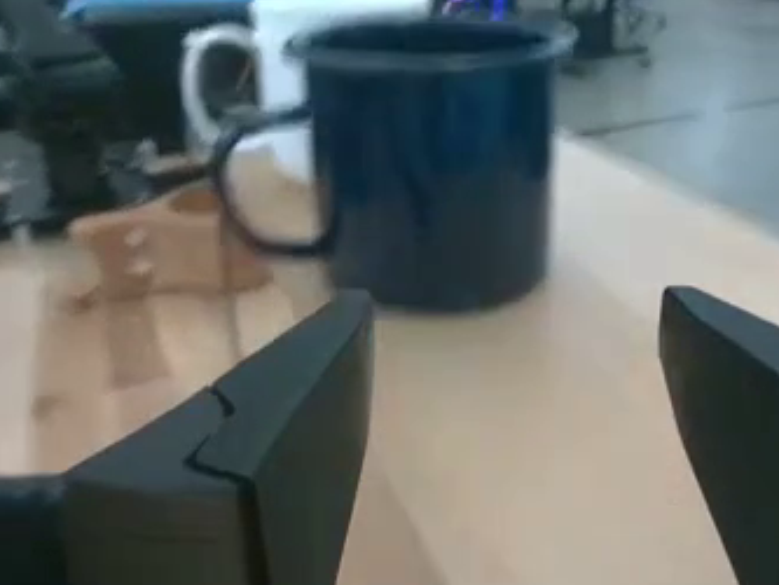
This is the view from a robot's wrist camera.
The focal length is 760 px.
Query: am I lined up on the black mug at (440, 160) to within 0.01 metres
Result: nope
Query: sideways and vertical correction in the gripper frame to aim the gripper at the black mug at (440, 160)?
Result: left 12 millimetres, down 21 millimetres
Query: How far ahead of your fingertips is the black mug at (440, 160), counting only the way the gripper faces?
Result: 132 millimetres
